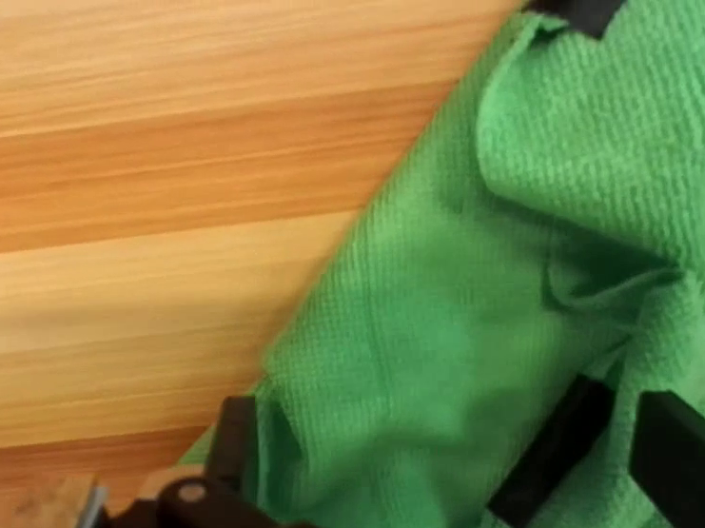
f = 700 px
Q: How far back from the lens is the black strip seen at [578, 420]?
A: 7.8 inches.
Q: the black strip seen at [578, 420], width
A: 0.5 inches.
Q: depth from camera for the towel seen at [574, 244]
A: 7.4 inches.
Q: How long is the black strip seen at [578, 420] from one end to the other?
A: 1.9 inches.
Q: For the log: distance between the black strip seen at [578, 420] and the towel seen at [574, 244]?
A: 2.0 inches.
